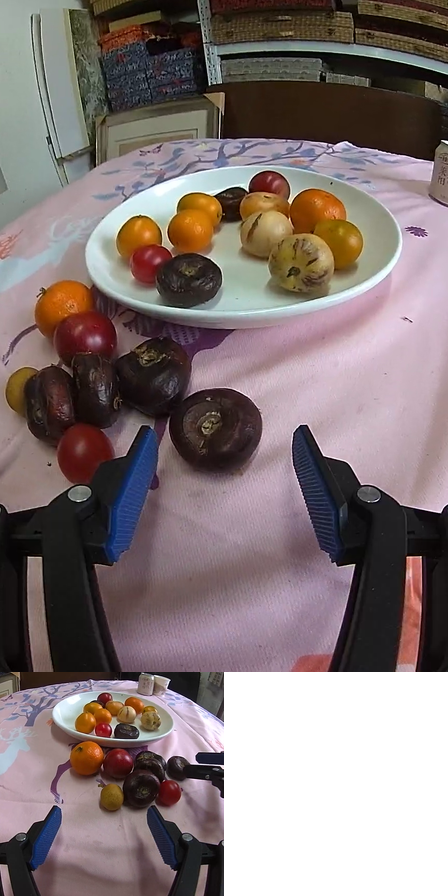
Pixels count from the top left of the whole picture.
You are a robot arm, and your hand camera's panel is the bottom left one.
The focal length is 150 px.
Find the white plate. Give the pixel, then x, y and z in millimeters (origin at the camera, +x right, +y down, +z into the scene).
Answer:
[68,710], at (-100, -169, 293)

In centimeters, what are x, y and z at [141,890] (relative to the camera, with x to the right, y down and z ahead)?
(2.9, 9.8, 10.6)

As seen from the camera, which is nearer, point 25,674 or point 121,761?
point 121,761

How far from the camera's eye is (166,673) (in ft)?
3.337

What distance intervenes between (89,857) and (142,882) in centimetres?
5.5

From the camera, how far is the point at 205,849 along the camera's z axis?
6.9cm

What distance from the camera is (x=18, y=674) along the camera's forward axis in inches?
28.38

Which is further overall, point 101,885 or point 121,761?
point 121,761

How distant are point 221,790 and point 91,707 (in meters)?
0.262

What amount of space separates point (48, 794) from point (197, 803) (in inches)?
7.77

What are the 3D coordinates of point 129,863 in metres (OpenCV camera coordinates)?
(0.018, 0.077, 0.124)

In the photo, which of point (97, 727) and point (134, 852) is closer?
point (134, 852)

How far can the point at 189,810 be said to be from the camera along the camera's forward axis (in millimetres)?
169

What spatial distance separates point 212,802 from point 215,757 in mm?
69

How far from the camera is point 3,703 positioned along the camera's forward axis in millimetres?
384

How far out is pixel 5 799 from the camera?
150mm

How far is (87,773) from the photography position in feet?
0.594

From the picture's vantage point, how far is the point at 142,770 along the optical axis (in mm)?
161
